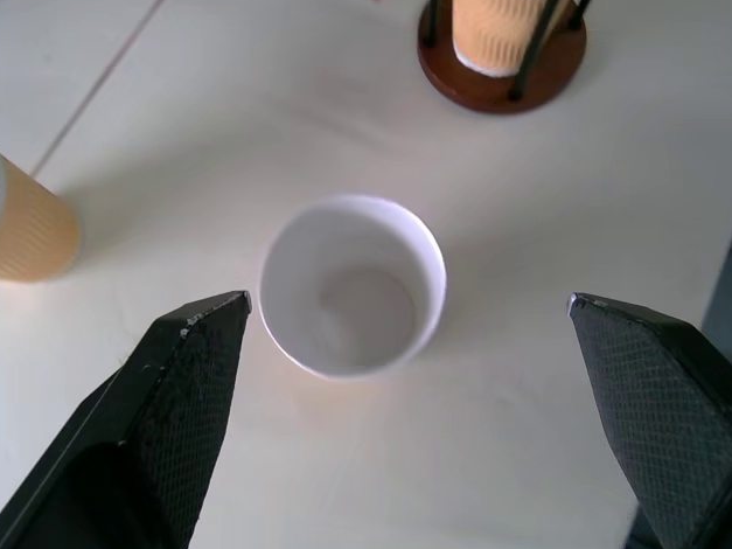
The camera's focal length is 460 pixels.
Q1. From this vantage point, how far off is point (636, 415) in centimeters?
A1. It's 7.7 cm away.

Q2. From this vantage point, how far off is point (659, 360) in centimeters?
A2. It's 7.1 cm away.

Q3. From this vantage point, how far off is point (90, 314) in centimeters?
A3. It's 27.0 cm away.

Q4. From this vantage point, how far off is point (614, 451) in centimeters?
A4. It's 8.5 cm away.

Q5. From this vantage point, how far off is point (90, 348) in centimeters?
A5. It's 26.6 cm away.

